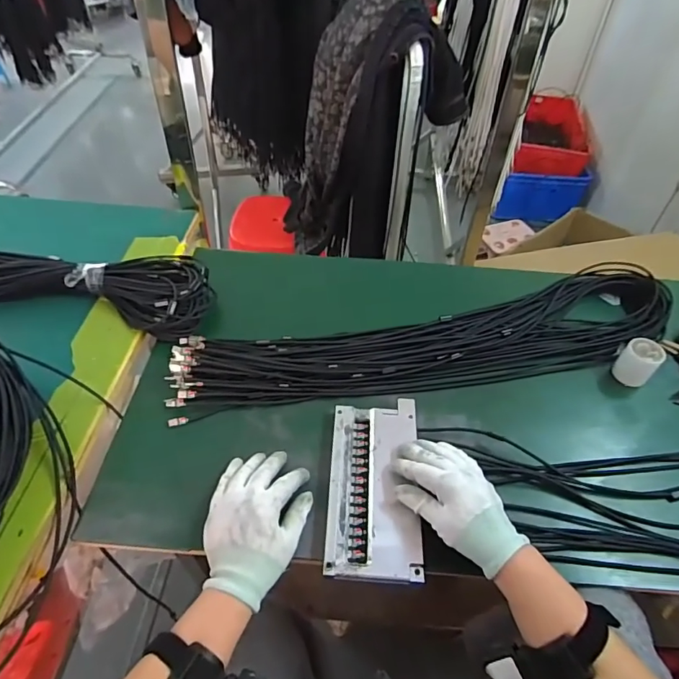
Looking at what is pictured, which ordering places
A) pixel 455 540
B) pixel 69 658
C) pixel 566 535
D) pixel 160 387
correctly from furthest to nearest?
pixel 69 658, pixel 160 387, pixel 566 535, pixel 455 540

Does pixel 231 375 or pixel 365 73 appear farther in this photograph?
pixel 365 73

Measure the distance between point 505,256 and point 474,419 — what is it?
124.3 cm

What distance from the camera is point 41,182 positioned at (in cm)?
233.9

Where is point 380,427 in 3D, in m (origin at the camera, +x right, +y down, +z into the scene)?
(0.050, 0.108, 0.572)

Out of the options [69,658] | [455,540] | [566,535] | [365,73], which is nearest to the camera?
[455,540]

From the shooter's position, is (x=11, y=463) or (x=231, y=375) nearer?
(x=11, y=463)

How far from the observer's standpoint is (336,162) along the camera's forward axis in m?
1.091

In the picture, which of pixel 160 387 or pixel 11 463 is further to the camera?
pixel 160 387

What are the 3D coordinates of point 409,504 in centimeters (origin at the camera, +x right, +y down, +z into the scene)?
(7.3, 17.4, 48.8)

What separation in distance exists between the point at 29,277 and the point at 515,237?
5.159 feet

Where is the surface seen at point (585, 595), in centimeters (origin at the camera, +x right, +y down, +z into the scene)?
(25.5, 26.6, 48.2)

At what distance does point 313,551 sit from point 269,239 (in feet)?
3.745

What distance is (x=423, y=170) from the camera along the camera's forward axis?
219.2 cm

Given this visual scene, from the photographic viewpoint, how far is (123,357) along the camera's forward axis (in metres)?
0.631

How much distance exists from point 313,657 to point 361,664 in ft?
1.661

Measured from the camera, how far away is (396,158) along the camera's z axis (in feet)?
3.292

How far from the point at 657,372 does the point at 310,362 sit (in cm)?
47.4

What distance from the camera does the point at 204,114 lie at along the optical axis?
1.950 meters

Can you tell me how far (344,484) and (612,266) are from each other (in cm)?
59.5

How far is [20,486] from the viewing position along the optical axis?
1.638ft

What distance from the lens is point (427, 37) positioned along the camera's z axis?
0.849 metres

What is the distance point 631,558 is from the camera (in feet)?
1.616
